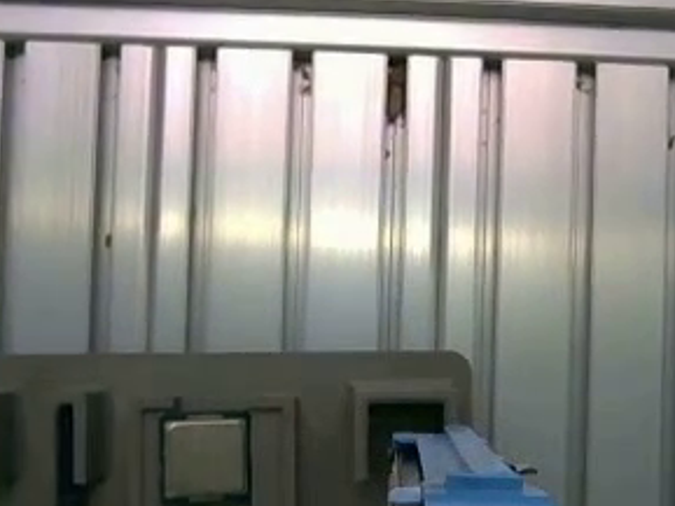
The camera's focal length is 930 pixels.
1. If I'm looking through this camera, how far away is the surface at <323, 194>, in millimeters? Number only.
394
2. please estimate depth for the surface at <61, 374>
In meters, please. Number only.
0.38
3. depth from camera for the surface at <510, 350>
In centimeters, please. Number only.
38
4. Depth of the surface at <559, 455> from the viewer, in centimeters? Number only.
38
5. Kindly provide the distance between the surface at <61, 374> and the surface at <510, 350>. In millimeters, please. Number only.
183
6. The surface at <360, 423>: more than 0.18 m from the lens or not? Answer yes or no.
yes
